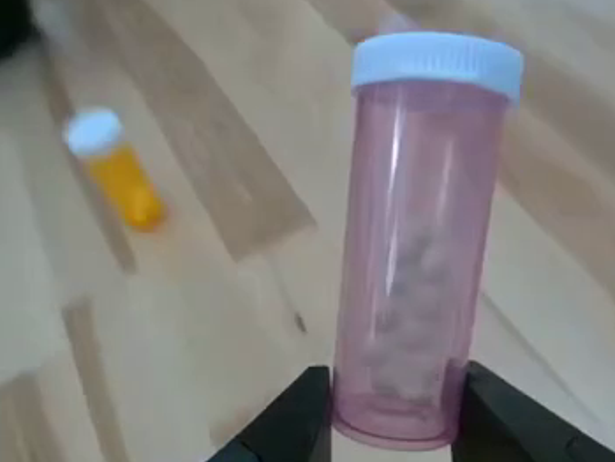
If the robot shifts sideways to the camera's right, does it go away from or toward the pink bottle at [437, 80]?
toward
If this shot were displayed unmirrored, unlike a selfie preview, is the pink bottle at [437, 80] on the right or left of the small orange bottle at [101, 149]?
right
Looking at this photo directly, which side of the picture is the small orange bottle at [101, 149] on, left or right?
left
